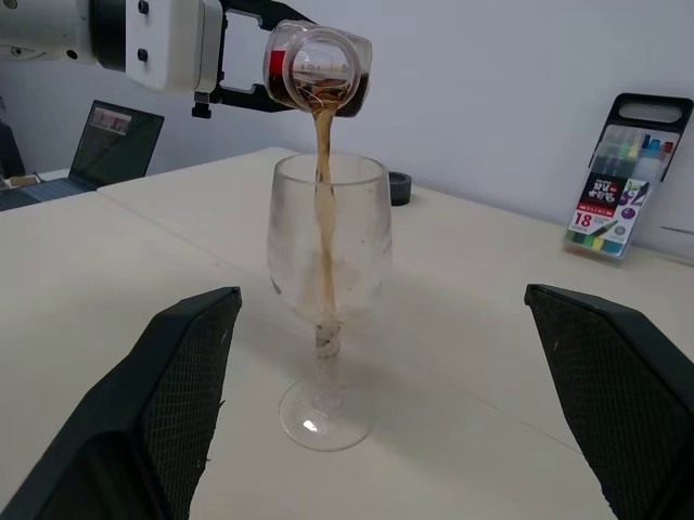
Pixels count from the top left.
- Which has more distance from the camera: the drink at (322, 206) or point (605, 118)?
- Point (605, 118) is further.
- What is the range offset of point (385, 416) behind point (627, 410)? No need to be exact.
- Point (385, 416) sits 22 cm further back.
- How far back from the lens is the laptop at (114, 146)? No need to be exact.
- The camera is 91 cm from the laptop at (114, 146).
- How far does the camera sit from point (278, 391)? No need to be exact.
- 30 cm.
- Is it point (80, 28) or point (637, 499) that's farther from the camera?
- That's point (80, 28).
- Guess how far point (265, 457) is from the lens. No need to be exact.
- That's 25 cm.
- What's the length of the vector from the laptop at (114, 146) to point (265, 457)? No need to be exact.
- Approximately 87 cm.
